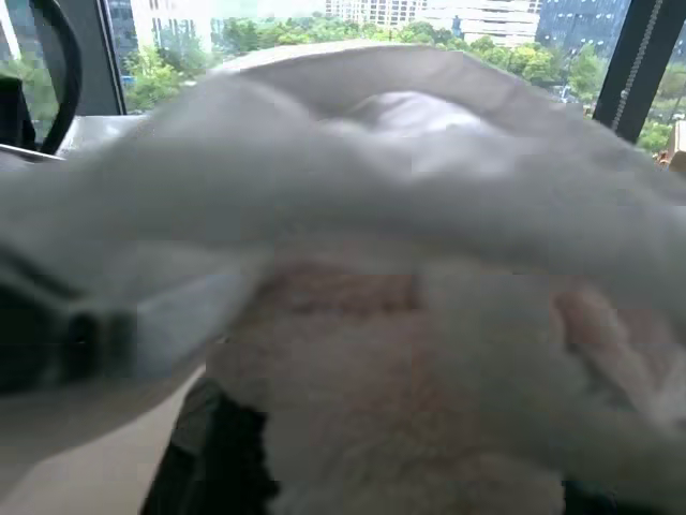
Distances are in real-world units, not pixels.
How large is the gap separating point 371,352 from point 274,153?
27 millimetres

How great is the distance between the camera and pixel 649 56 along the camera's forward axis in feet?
1.86

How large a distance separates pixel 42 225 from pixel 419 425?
55mm

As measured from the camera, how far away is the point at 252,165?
51 mm

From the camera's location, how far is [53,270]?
55 millimetres

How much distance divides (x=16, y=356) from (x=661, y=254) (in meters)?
0.09

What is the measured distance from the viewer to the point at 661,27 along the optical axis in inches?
21.56

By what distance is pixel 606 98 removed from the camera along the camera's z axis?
0.62 meters

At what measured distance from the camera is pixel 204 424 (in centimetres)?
5.3

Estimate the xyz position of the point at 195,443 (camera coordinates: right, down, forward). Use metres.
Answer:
(-0.018, 0.024, 0.053)

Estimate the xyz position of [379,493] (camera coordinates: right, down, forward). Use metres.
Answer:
(0.006, 0.031, 0.056)

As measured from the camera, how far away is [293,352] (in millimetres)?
53

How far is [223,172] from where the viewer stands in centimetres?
5.1

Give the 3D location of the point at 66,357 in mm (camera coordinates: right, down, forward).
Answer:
(-36, 13, 56)

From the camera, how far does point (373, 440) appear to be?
2.16 inches

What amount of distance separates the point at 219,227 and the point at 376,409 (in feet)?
0.10

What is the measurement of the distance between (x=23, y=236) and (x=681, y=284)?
8.5cm
